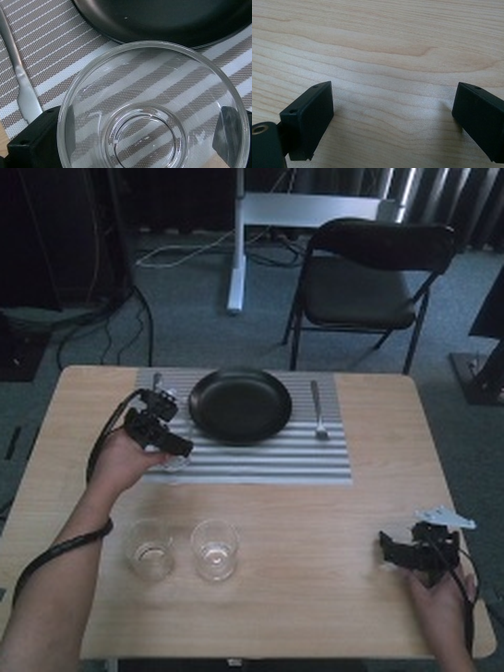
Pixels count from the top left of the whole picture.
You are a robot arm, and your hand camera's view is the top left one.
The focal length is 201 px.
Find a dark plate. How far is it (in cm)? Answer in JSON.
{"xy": [172, 17], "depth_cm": 19.7}
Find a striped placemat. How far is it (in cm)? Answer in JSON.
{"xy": [61, 51], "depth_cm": 21.2}
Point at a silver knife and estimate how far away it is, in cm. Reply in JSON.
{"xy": [17, 69], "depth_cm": 20.9}
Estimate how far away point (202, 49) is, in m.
0.195
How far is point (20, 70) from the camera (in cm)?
20.8
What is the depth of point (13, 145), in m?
0.065
